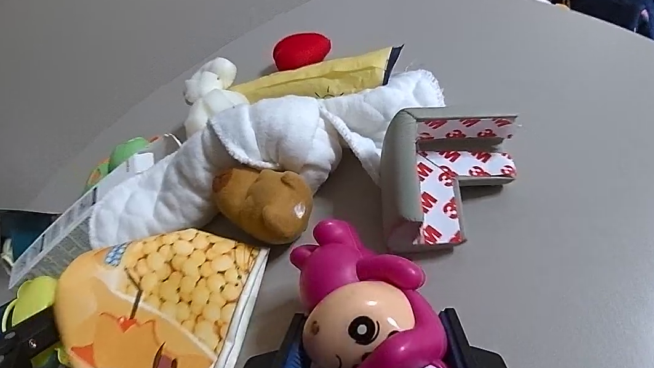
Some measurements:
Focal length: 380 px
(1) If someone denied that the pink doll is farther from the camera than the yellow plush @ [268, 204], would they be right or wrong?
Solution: right
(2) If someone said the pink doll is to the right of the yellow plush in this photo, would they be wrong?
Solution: no
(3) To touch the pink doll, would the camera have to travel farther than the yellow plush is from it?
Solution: no
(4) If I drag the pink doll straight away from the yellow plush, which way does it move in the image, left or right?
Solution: right
